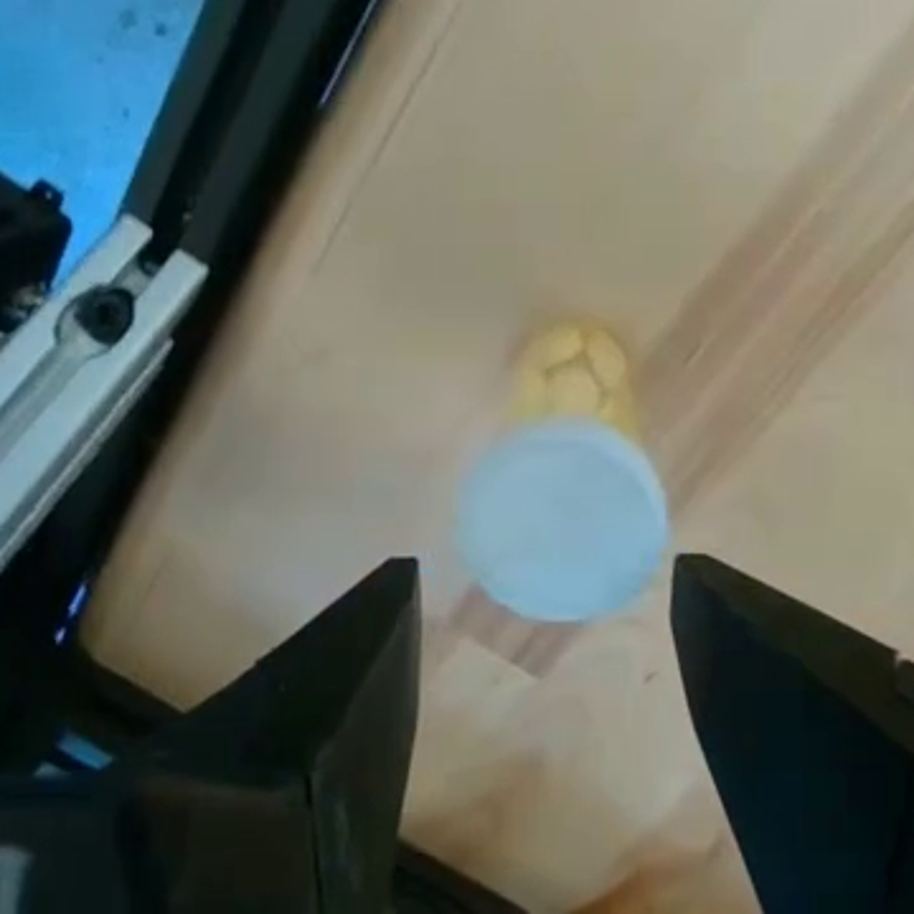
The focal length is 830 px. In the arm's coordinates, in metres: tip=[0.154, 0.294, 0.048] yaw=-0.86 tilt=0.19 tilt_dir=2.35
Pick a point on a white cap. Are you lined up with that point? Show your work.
White cap: pixel (559, 511)
Where the gripper would land: (555, 597)
Error right in the image ≈ 0.001 m
Error up in the image ≈ 0.016 m
Image right, in the arm's axes = (cos(yaw), sin(yaw)) = (cos(-0.86), sin(-0.86)) = (0.652, -0.758)
Image up, in the arm's axes = (-sin(yaw), cos(yaw)) = (0.758, 0.652)
Move = error right × image right + error up × image up = 0.001 × (0.652, -0.758) + 0.016 × (0.758, 0.652) = (0.013, 0.010) m
Target = tip + move = (0.154, 0.294) + (0.013, 0.010) = (0.167, 0.304) m
Distance to move = √(0.013² + 0.010²) = 0.016 m
Lined up (within 0.02 m)? 0.016 < 0.02, so yes
